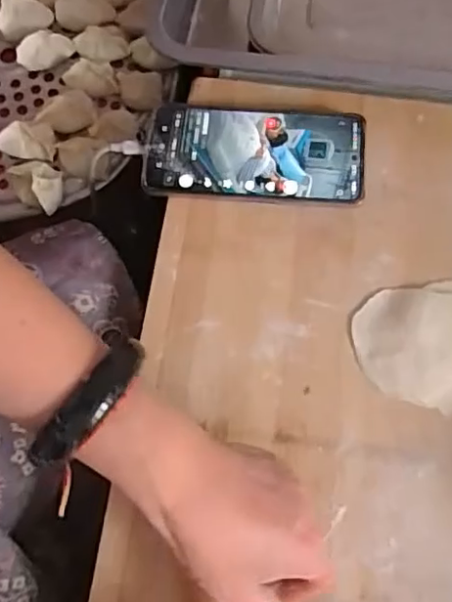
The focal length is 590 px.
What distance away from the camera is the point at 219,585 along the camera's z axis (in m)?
0.309

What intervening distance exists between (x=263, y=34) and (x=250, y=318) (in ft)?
0.788

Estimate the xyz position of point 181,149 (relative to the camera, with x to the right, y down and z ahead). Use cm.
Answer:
(-3.4, -11.6, 44.1)

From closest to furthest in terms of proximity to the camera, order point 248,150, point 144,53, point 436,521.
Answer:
point 436,521 → point 248,150 → point 144,53

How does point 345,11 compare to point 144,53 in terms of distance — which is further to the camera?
point 144,53

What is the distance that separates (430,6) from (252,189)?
0.787ft

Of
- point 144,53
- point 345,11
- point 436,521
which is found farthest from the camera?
point 144,53

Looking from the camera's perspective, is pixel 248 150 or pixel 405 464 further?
pixel 248 150

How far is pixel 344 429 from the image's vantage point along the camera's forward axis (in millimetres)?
399

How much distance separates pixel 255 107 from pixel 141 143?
0.093m

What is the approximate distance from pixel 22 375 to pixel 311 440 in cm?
19.8

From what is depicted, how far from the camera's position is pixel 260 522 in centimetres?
30.4

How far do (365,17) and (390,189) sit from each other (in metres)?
0.166

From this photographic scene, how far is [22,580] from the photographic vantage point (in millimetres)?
399

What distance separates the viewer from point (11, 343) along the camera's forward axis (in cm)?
27.9

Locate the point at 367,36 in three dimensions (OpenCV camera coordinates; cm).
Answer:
(12.1, -22.5, 47.5)

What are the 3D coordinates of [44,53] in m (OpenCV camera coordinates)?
(-0.168, -0.229, 0.530)

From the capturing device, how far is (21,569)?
401 millimetres

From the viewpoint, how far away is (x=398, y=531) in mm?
385

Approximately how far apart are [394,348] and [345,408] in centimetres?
5.2

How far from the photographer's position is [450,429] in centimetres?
39.2

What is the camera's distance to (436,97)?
17.93 inches

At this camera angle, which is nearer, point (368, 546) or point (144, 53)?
point (368, 546)
